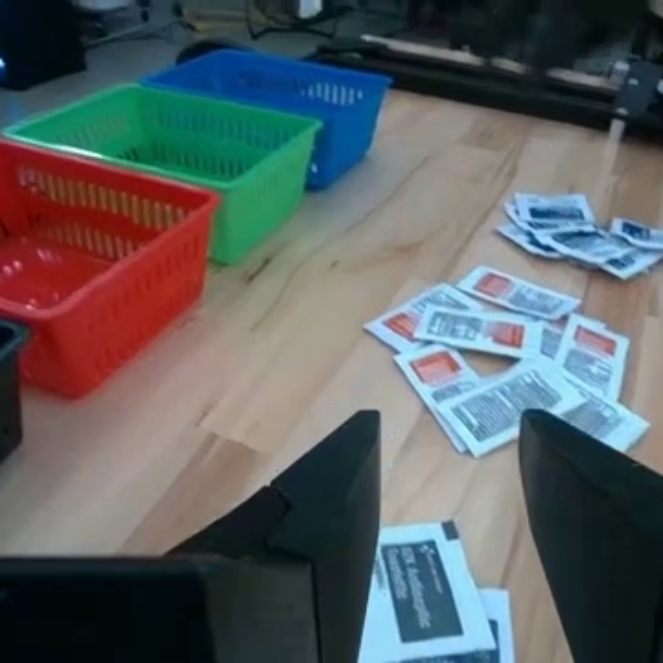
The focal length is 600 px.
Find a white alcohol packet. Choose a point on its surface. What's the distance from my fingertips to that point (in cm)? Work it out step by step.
Where the fingertips would meet: at (455, 441), depth ≈ 11.0 cm
White alcohol packet: at (488, 284), depth ≈ 34.6 cm
Forward = object depth - fingertip depth = 34.6 - 11.0 = 23.6 cm
Right of the fingertips ≈ 4.1 cm
Down from the fingertips ≈ -4.9 cm
Distance = √(forward² + right² + down²) = √(23.6² + 4.1² + (-4.9)²) = 24.4 cm
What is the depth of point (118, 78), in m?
3.229
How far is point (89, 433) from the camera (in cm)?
24.3
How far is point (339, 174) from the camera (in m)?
0.436
